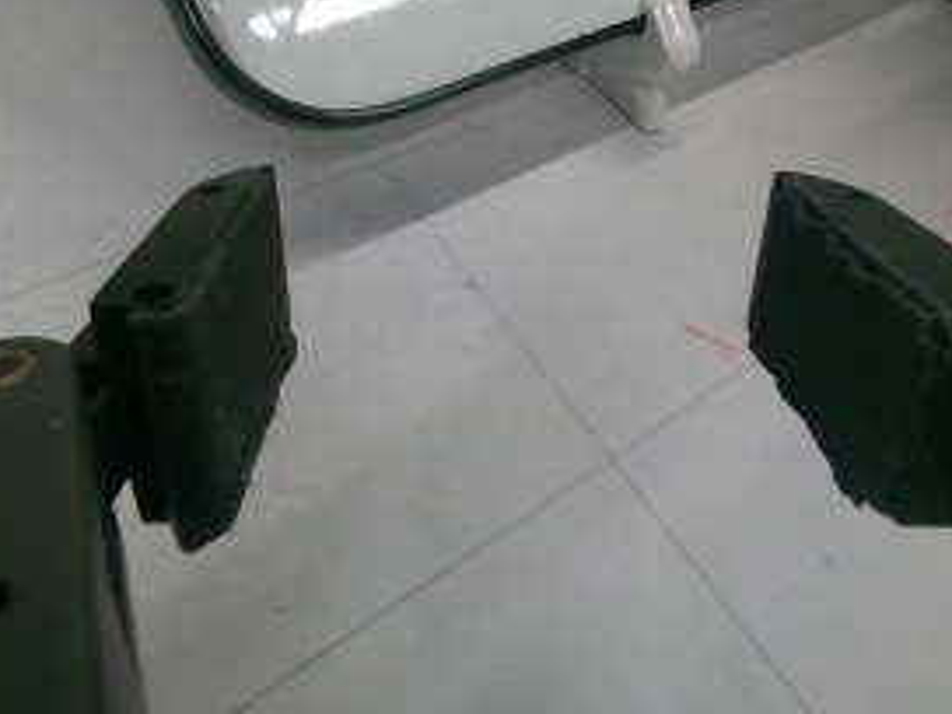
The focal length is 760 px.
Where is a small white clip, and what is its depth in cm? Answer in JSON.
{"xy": [628, 68], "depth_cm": 20.8}
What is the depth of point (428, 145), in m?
0.200
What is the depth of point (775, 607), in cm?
14.4
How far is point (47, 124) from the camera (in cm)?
18.1
